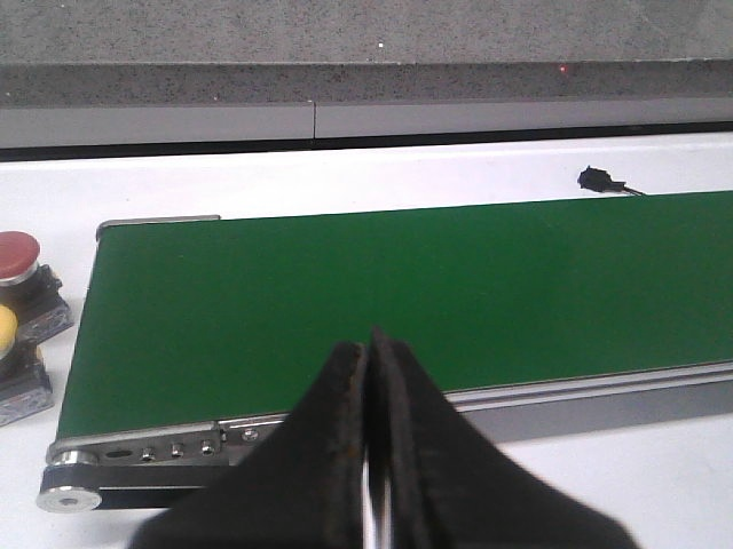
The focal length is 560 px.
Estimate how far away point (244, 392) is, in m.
0.298
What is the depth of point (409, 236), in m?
0.390
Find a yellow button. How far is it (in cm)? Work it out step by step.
Position in the image: (6, 329)
Opposite edges: (8, 309), (8, 347)
Apparent size = 347 - 309 = 38 px
Real size ≈ 2.2 cm
Distance from the camera = focal length · real size / apparent size = 560 · 2.2 / 38 = 32.4 cm
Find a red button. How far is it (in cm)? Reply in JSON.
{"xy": [17, 257], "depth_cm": 34.4}
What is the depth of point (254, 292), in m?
0.346
